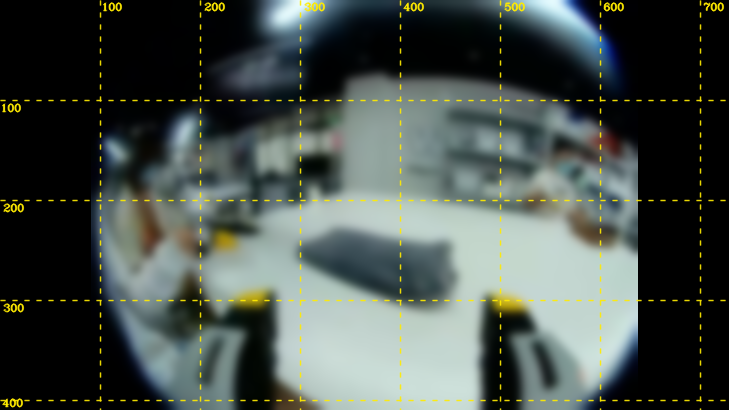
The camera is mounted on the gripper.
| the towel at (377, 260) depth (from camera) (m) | 0.35 |
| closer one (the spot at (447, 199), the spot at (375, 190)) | spot at (447, 199) |
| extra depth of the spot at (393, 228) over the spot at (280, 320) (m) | 0.42 |
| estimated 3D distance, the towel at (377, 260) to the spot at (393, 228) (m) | 0.29 |
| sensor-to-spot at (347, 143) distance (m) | 2.83 |
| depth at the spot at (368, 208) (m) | 0.88 |
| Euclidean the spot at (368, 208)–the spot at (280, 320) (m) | 0.70 |
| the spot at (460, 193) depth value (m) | 2.14 |
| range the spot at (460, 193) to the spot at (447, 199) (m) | 0.39 |
